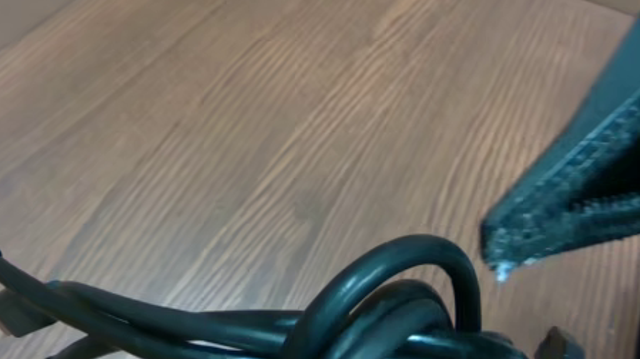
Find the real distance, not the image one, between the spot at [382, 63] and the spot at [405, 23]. about 9.0 cm
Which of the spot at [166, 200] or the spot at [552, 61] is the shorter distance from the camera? the spot at [166, 200]
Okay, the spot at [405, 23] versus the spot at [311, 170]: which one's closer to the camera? the spot at [311, 170]
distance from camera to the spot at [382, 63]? about 58.9 cm
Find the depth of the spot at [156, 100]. about 52.2 cm
